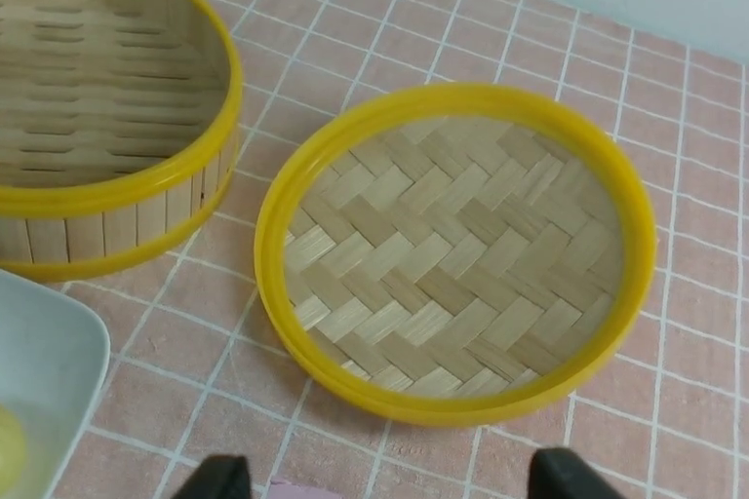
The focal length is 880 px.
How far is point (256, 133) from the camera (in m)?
0.60
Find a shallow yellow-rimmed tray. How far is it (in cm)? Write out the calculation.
Pixel: (456, 227)
Endpoints: (256, 254), (653, 254)
Size in pixels = 653 − 256 = 397 px
Real size ≈ 22.3 cm
Depth = focal length × real size / size in pixels = 880 × 22.3 / 397 = 49.4 cm
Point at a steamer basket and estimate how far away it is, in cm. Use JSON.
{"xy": [36, 74], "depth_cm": 55.4}
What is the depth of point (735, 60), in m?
0.75
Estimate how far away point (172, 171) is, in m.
0.48
